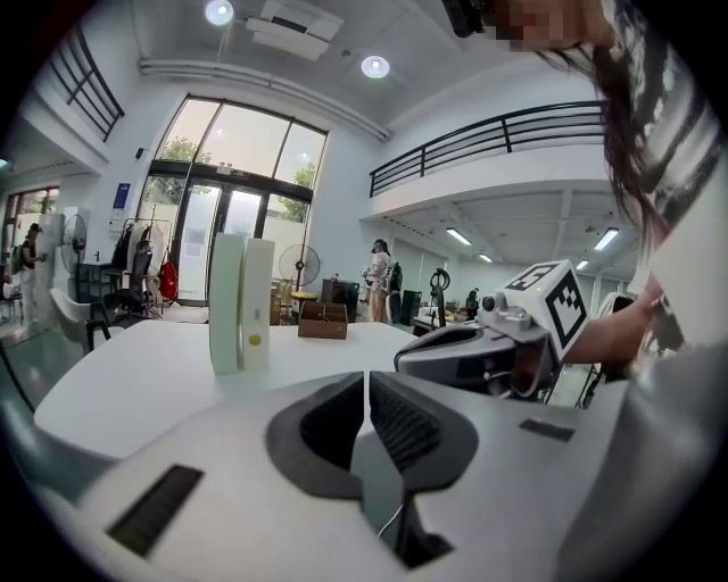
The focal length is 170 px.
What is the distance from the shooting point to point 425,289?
5.785m

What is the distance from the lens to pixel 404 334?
829mm

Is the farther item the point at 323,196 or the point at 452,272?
the point at 452,272

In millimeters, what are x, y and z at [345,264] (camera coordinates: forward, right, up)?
(3833, -434, 528)

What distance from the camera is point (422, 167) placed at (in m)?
2.624

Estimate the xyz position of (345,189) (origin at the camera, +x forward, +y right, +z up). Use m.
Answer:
(3.574, -0.437, 2.248)

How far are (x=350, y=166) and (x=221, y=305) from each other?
4353 millimetres

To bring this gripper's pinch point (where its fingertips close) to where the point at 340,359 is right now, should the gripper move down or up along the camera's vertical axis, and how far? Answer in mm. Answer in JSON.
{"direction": "down", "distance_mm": 168}

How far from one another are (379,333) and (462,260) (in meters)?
6.505

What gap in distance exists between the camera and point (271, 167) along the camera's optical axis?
2.826 metres

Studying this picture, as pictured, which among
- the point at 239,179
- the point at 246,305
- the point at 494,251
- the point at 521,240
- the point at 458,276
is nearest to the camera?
the point at 246,305

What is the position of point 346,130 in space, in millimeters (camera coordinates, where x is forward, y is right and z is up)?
(3313, -444, 3891)

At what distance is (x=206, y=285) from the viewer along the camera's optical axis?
2.506 m

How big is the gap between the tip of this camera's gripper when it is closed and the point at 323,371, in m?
0.374

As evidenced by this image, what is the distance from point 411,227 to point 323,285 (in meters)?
3.070

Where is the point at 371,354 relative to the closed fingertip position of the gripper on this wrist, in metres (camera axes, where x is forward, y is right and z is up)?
(0.457, 0.016, -0.178)

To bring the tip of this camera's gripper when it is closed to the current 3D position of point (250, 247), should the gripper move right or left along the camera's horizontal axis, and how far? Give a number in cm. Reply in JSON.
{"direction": "left", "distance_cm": 25.4}

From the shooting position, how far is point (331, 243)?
3.593 metres

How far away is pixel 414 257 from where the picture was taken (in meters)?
5.237

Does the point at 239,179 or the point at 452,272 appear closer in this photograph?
the point at 239,179

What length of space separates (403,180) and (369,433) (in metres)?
3.866

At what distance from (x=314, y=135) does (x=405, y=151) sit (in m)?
2.180

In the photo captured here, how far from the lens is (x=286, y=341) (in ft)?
1.838

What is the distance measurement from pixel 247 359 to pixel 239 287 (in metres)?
0.177

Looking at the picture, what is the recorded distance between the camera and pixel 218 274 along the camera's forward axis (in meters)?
0.288

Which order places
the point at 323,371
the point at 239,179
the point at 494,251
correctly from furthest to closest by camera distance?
the point at 494,251 → the point at 239,179 → the point at 323,371
